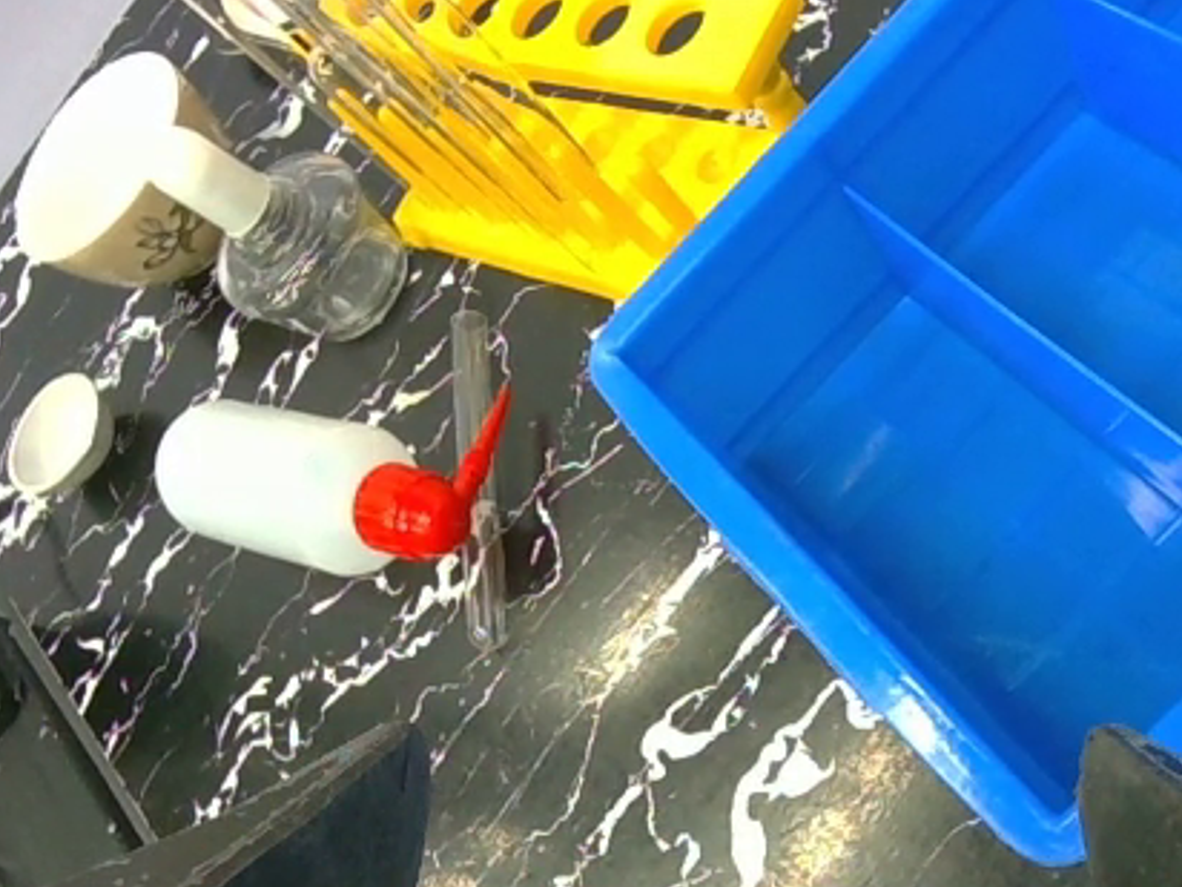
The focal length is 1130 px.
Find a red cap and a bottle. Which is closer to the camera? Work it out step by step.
Red cap: pixel (411, 512), depth ≈ 40.2 cm
Bottle: pixel (314, 262), depth ≈ 46.5 cm
Depths: 40.2 < 46.5
Answer: red cap
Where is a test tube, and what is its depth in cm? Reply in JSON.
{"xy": [474, 391], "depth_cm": 44.7}
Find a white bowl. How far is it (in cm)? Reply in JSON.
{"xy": [67, 426], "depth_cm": 56.6}
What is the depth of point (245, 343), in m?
0.551
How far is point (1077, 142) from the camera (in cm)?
36.4
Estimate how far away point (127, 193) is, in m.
0.517
